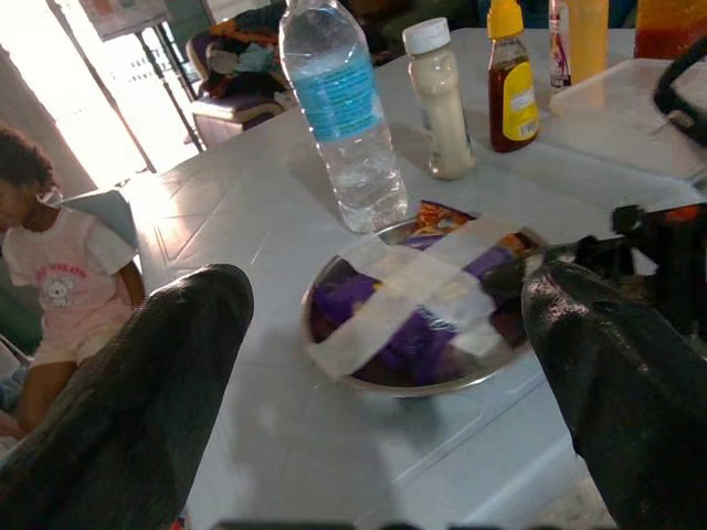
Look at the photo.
**Question:** How far off is the child from whoever took this picture? Give it in centimetres.
**Answer:** 102.7 cm

**Question:** How far back from the lens is the white bottle @ column 440, row 98? Give it in centimetres.
**Answer:** 39.7 cm

**Question:** Is the breadth of the white bottle @ column 440, row 98 smaller than 8 cm? True or false?
**Answer:** true

**Question:** What would the white bottle @ column 440, row 98 measure tip to tip? Give it in centimetres.
**Answer:** 14.1 cm

**Question:** The child to the brown sauce bottle @ column 509, row 77, how far? Give it in centimetres.
**Answer:** 106.8 cm

